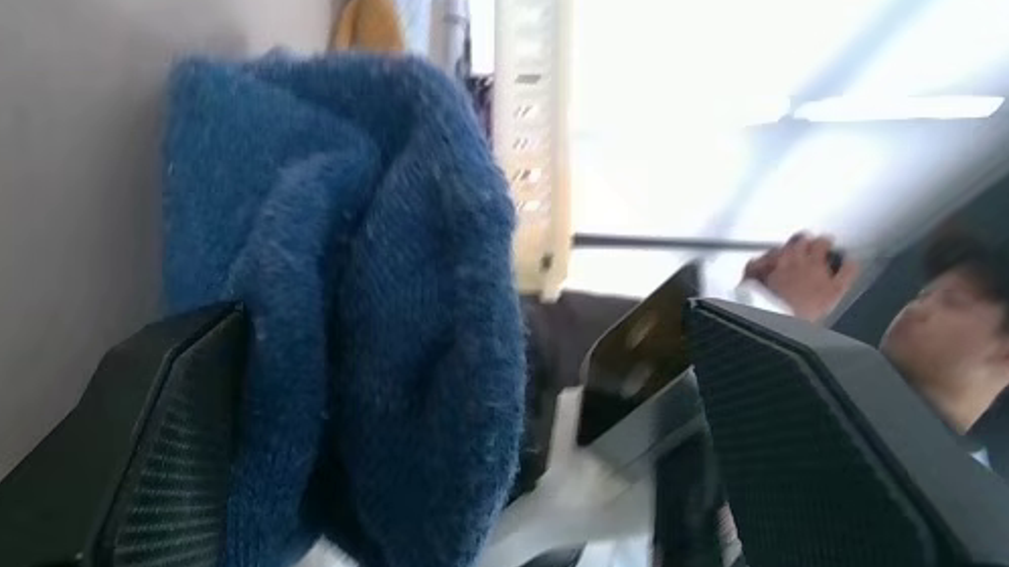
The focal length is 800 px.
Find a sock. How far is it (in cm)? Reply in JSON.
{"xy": [349, 361], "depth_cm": 11.1}
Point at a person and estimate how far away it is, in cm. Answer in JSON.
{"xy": [957, 320], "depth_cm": 94.7}
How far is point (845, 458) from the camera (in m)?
0.07
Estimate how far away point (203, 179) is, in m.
0.12
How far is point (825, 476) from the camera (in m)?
0.07
